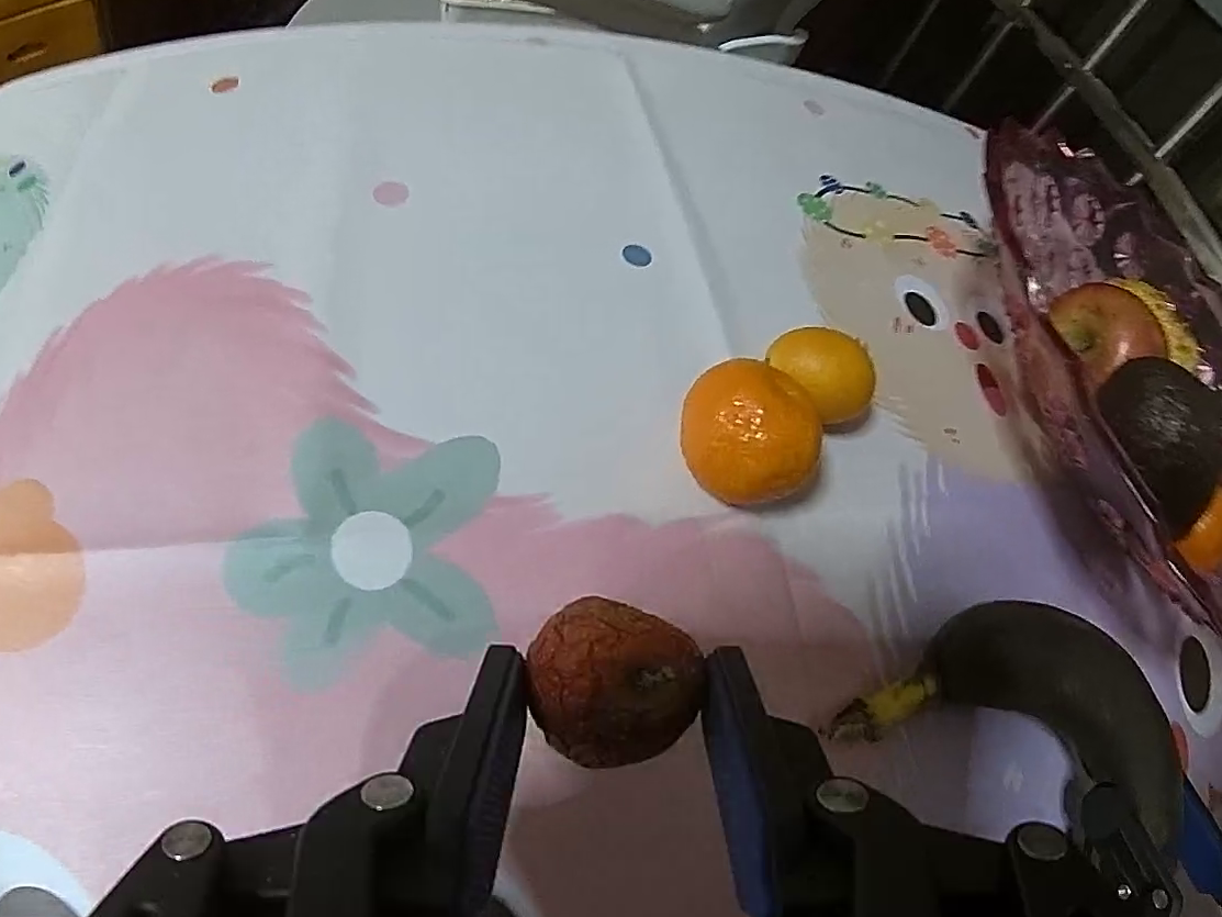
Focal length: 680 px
Image-space vertical direction of the dark avocado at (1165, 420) relative to the wrinkled brown fruit at (616, 677): up or down? up
Determine if the dark avocado sits right or left of the wrinkled brown fruit at (616, 677) in the picture. right
To get the wrinkled brown fruit at (616, 677) over to the apple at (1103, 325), would it have to go right or left in the image? right
